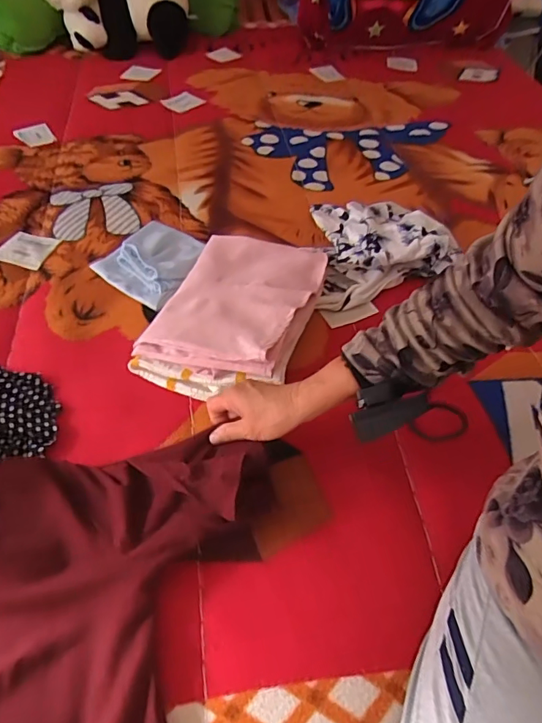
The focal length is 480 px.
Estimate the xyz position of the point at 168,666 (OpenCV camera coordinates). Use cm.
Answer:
(-8.7, 25.9, 41.8)

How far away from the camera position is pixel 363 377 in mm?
431

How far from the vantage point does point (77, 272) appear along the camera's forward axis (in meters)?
0.721

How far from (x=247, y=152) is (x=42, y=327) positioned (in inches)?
21.72

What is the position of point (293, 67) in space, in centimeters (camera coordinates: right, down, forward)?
(6.1, -77.9, 123.8)

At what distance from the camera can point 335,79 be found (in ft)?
3.917

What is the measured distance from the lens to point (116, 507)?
47.5cm

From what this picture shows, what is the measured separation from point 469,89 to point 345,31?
378 millimetres

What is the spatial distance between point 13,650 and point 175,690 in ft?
0.463

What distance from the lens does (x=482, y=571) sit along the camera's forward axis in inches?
15.41

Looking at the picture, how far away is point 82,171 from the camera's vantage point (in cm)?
88.6

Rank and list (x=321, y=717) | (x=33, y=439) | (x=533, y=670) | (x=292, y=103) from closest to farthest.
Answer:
(x=533, y=670) < (x=321, y=717) < (x=33, y=439) < (x=292, y=103)

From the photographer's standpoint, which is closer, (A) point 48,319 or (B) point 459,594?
(B) point 459,594

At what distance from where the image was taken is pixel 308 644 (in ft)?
1.416

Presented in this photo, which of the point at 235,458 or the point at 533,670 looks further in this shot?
the point at 235,458

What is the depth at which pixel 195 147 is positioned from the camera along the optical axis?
3.125 ft

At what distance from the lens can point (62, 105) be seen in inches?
39.89

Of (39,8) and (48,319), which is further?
(39,8)

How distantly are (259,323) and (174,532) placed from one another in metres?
0.257

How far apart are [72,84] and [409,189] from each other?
799 mm

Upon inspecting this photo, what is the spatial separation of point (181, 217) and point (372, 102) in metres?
0.617

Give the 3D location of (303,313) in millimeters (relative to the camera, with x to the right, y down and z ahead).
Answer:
(43, -64, 620)

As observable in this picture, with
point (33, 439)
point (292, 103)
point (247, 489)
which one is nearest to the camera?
point (247, 489)
